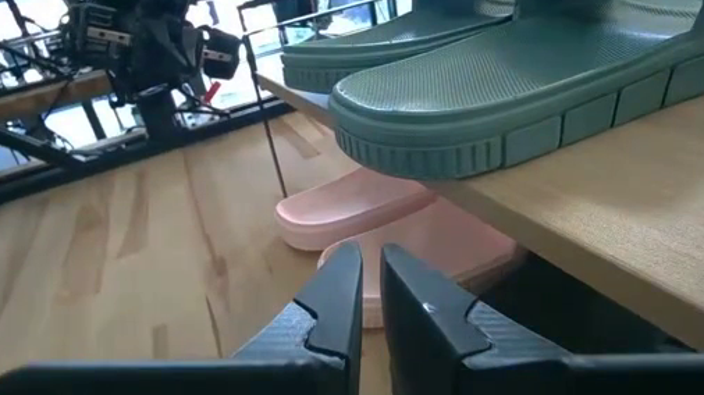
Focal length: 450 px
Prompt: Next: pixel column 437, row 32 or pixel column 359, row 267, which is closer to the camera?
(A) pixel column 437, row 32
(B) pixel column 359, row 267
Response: B

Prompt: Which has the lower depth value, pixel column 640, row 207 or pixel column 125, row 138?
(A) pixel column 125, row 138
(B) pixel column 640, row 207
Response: B

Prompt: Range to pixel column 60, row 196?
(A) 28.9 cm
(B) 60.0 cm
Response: B

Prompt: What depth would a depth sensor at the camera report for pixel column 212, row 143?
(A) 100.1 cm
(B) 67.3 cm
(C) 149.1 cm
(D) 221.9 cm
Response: B

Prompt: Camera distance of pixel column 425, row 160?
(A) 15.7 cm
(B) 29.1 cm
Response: A

